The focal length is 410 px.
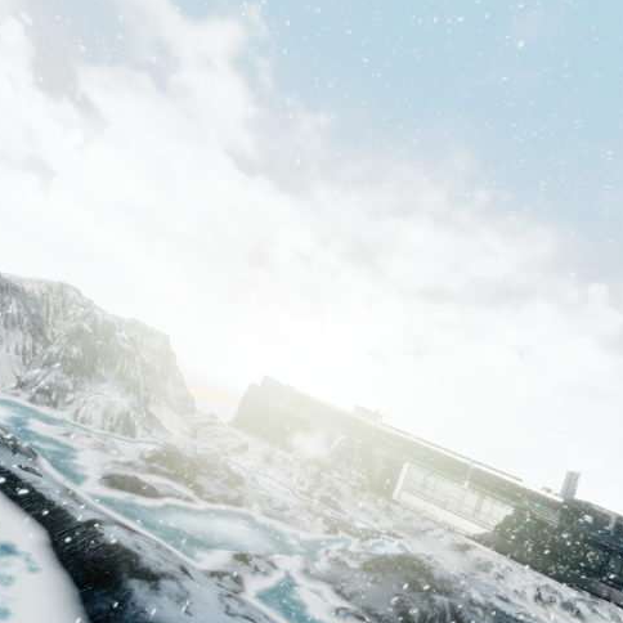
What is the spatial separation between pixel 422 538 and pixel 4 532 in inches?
809

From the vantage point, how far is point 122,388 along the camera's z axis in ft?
79.0

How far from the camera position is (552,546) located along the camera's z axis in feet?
78.4

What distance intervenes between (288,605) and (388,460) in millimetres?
19506

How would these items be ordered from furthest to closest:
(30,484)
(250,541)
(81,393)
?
(81,393) → (250,541) → (30,484)

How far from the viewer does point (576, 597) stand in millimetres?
21283

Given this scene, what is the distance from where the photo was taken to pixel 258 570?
35.4 ft

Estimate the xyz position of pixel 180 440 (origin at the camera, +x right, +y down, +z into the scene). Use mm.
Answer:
(-7426, 7514, 22748)

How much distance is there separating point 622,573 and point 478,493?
8396 mm

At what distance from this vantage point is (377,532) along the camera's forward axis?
20324 mm

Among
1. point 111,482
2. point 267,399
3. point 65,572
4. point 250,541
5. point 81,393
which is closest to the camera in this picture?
point 65,572

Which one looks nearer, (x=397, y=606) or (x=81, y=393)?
(x=397, y=606)

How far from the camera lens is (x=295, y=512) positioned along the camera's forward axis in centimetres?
1753

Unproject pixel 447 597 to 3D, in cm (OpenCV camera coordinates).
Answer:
(412, 879, 1181)

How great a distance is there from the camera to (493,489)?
1252 inches

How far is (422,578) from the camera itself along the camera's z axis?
12.6m

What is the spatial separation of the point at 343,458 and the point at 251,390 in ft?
37.1

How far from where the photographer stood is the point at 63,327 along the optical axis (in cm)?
2592

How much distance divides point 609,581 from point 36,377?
33404mm

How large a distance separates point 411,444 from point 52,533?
26396mm

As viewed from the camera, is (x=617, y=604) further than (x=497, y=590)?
Yes

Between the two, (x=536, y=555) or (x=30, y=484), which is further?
(x=536, y=555)

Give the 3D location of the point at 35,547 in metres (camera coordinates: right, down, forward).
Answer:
(-5.68, 4.91, 8.04)
